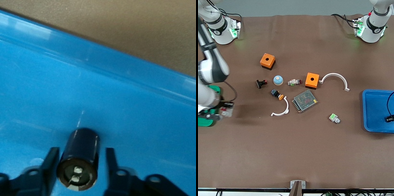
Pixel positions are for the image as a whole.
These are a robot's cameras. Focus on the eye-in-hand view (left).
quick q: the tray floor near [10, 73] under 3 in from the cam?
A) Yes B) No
B
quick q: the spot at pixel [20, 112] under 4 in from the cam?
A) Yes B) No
B
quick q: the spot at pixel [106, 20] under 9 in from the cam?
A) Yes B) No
A
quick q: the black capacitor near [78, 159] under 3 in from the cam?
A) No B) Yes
A
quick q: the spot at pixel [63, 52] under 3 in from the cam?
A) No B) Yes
A
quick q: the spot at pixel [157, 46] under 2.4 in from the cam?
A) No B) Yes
A
